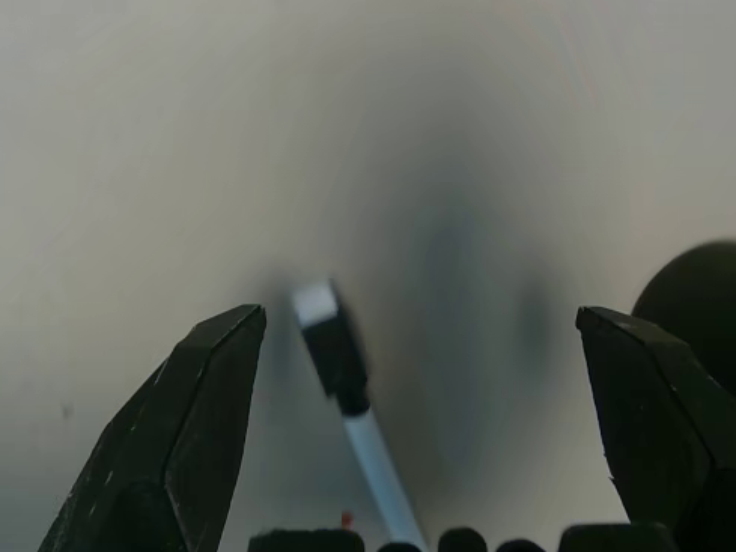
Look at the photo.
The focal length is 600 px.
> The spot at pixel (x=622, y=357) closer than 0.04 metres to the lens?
no
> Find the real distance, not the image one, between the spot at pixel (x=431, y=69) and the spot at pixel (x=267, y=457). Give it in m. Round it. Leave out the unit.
0.11
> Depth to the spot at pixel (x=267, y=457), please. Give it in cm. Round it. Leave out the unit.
17
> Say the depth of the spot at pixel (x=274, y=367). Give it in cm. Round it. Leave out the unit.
16
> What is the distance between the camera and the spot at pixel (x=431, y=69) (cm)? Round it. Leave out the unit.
14
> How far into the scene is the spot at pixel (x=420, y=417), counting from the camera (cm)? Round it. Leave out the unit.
18
